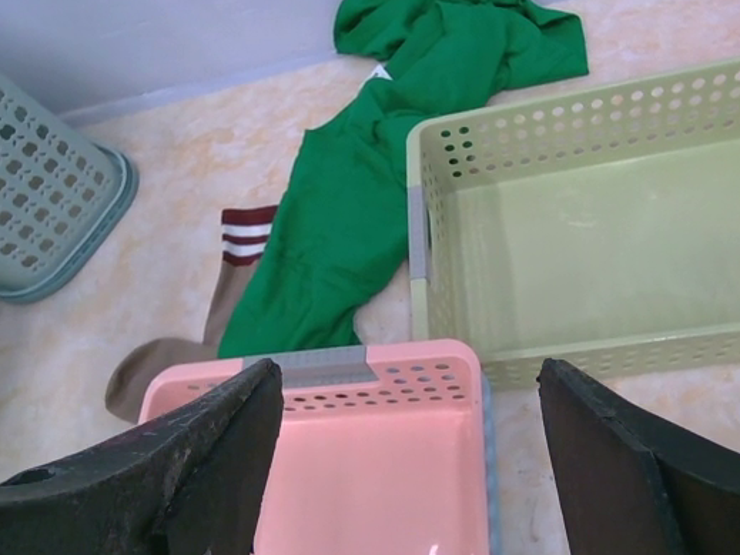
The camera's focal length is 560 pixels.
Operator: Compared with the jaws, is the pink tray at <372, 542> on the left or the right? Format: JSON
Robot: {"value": "left"}
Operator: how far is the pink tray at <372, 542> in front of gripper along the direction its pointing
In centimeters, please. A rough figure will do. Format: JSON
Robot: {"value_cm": 3}
